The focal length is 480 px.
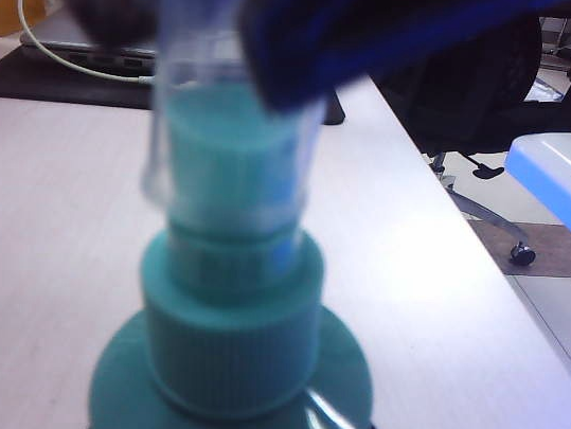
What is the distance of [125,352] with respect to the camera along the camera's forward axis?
0.079m

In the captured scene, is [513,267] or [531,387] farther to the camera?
[513,267]

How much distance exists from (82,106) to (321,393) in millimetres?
315

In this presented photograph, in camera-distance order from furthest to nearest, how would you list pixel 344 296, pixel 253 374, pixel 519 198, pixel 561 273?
pixel 519 198
pixel 561 273
pixel 344 296
pixel 253 374

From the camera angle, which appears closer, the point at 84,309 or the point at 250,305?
the point at 250,305

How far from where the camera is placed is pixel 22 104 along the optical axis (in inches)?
12.88

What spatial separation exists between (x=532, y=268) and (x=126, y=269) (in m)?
1.527

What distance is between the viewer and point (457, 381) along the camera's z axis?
172mm

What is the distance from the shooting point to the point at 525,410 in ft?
0.543

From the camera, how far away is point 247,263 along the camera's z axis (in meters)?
0.068

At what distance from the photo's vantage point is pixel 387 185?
0.287 metres

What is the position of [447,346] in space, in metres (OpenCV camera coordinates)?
(0.063, 0.051, 0.186)

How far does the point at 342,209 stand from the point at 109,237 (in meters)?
0.120

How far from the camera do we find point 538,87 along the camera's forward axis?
3.947ft

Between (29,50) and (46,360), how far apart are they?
0.290 metres

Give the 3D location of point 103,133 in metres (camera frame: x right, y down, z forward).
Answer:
(-0.114, -0.050, 0.304)

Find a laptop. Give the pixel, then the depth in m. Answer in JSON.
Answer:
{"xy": [94, 53], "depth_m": 0.371}

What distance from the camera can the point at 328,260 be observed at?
222 millimetres
